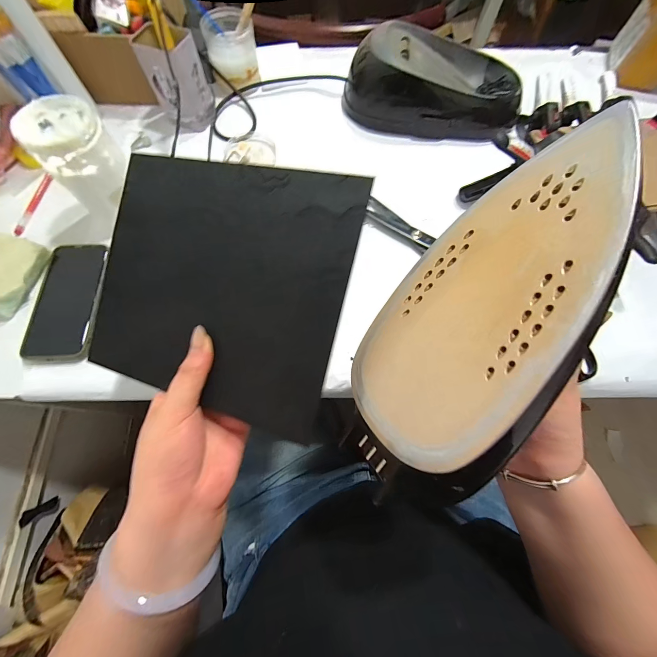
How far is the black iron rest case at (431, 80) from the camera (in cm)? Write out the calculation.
Opposite edges: (350, 64), (519, 112)
True size ≈ 29.9 cm
Size in pixels = sqrt((519 - 350)^2 + (112 - 64)^2) = 176 px
Focal length ≈ 290 px
Depth = focal length * true size / size in pixels = 290 * 29.9 / 176 = 49.3 cm
